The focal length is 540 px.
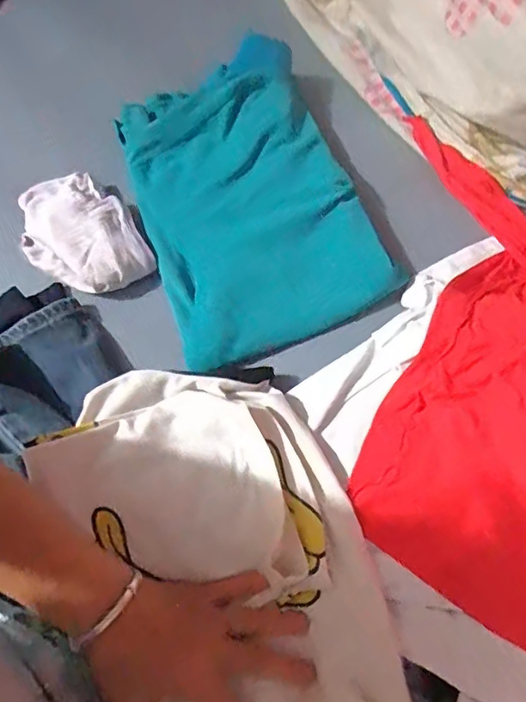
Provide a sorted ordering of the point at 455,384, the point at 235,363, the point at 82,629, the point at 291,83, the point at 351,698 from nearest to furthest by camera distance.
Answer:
1. the point at 82,629
2. the point at 351,698
3. the point at 455,384
4. the point at 235,363
5. the point at 291,83

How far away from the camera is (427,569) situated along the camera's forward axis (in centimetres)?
41.4

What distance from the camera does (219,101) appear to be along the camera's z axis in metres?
0.58

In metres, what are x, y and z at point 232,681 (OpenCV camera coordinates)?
(-0.022, 0.240, 0.394)

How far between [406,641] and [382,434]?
15.5cm

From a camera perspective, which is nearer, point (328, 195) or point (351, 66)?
point (328, 195)

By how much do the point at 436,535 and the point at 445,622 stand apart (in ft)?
0.20

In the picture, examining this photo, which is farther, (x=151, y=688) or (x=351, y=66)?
(x=351, y=66)

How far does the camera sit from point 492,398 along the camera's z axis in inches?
17.27

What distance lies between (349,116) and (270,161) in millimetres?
137

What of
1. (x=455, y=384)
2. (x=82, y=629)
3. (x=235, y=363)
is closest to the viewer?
(x=82, y=629)

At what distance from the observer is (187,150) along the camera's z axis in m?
0.58

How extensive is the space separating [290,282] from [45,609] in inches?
13.31

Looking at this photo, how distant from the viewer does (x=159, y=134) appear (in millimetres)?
580

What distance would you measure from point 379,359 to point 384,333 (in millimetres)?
29

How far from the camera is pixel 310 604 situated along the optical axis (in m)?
0.41

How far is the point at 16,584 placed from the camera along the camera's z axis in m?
0.33

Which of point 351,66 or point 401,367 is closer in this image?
point 401,367

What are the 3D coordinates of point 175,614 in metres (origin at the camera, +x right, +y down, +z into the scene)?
(-0.064, 0.194, 0.400)

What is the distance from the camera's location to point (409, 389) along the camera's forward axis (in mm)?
462

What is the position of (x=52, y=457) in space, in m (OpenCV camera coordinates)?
(-0.153, 0.077, 0.395)

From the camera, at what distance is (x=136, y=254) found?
52.7 cm

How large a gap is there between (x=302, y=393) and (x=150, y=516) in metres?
0.17
